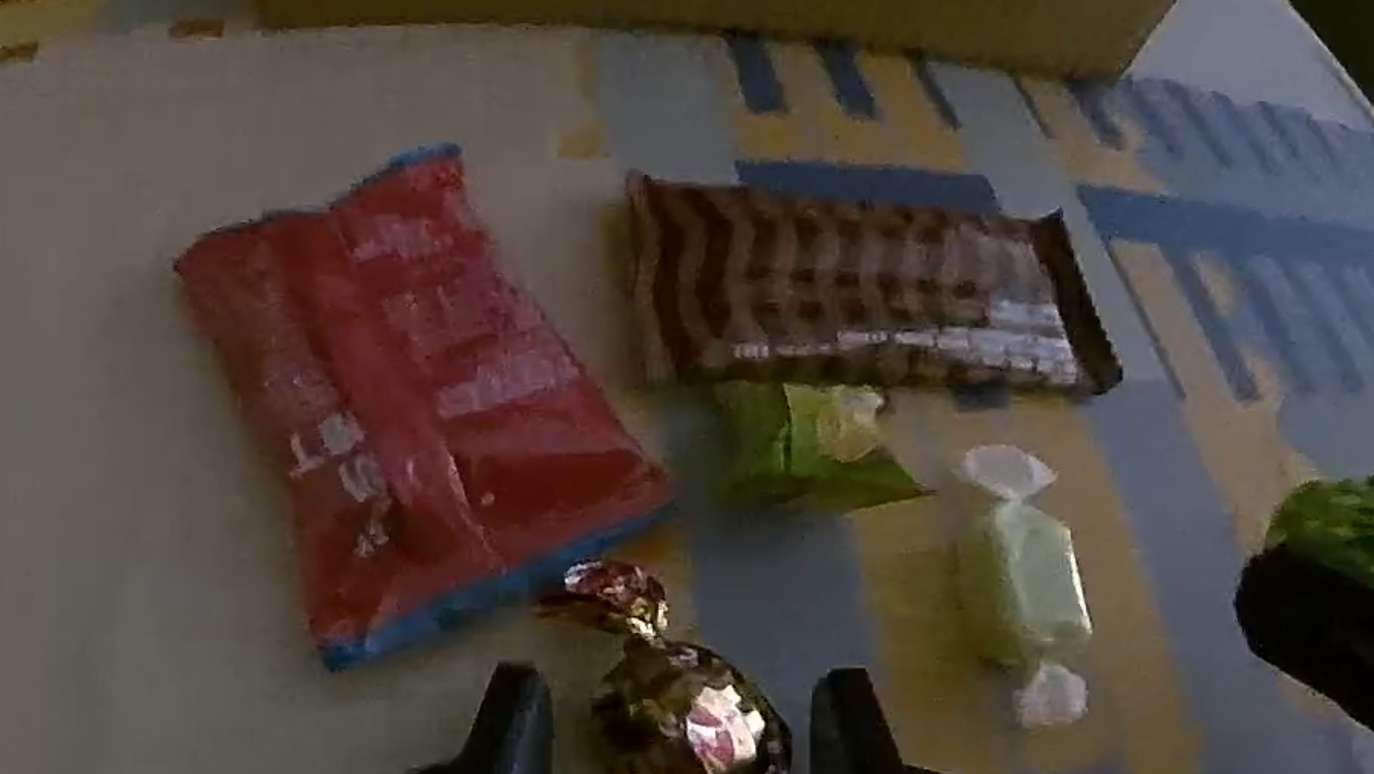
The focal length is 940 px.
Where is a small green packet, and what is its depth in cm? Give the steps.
Position in the image: (800, 442)
Endpoints: (814, 507), (820, 386)
Apparent size = √((820 - 814)² + (507 - 386)²) = 121 px
True size ≈ 1.8 cm
Distance from the camera = focal length · true size / apparent size = 940 · 1.8 / 121 = 14.0 cm
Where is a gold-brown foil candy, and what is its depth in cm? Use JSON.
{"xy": [697, 739], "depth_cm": 11.3}
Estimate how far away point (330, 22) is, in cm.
19.0
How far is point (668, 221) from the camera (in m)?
0.170
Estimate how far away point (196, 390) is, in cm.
14.2
